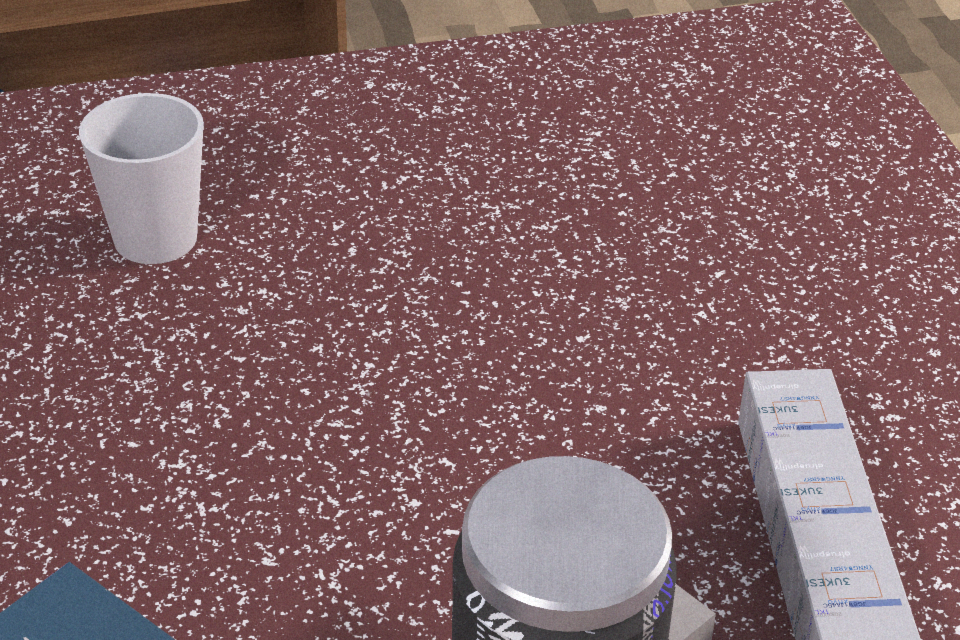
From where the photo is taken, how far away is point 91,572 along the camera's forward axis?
830 millimetres

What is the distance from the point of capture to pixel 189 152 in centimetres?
96.2

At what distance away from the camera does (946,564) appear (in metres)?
0.843

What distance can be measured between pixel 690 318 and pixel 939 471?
16.3 centimetres

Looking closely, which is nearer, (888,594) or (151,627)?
(151,627)

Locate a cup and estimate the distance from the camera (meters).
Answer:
(152, 187), 0.962 meters

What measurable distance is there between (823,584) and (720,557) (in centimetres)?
7.1

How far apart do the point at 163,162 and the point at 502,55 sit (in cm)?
30.6

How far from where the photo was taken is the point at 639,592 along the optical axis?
0.628 meters

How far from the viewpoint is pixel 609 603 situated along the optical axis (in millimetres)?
623

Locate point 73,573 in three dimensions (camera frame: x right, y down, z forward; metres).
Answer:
(-0.141, 0.088, 0.618)

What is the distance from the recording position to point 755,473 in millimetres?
877

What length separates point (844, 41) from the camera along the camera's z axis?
3.936 feet

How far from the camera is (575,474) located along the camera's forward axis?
669 millimetres

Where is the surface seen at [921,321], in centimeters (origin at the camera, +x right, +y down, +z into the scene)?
(24.3, 0.1, 97.8)

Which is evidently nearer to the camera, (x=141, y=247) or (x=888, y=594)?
(x=888, y=594)

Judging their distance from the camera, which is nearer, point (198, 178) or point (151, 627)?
point (151, 627)

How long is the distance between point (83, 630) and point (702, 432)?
1.309ft
